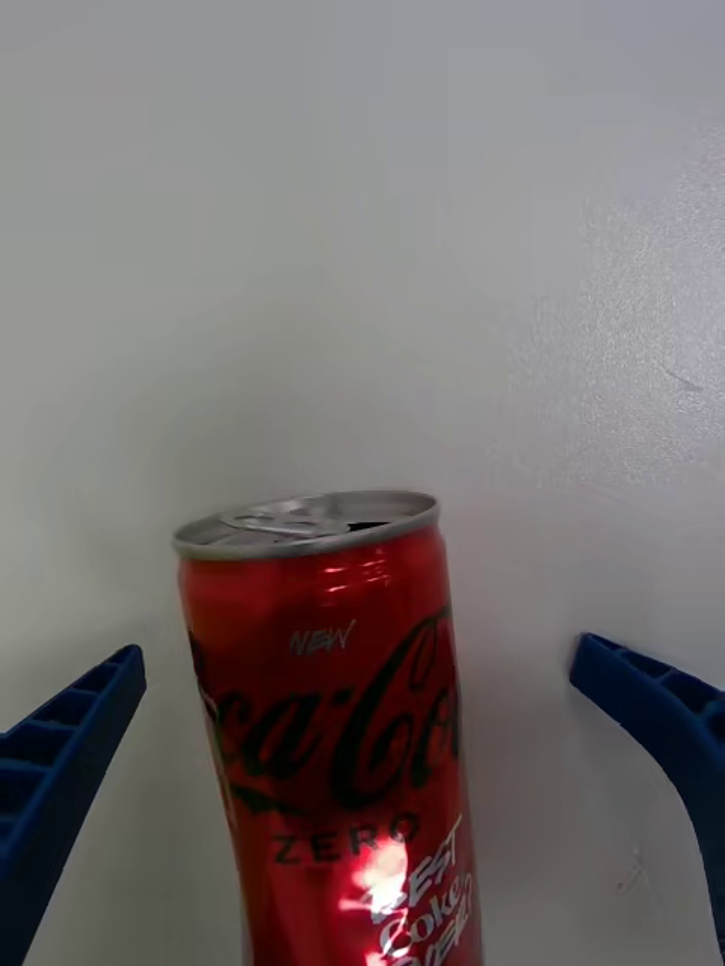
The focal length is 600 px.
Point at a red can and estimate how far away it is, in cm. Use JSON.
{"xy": [325, 669], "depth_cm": 9.5}
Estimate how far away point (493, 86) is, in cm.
12.5
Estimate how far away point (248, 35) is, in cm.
13.4
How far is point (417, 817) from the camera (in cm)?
10.1
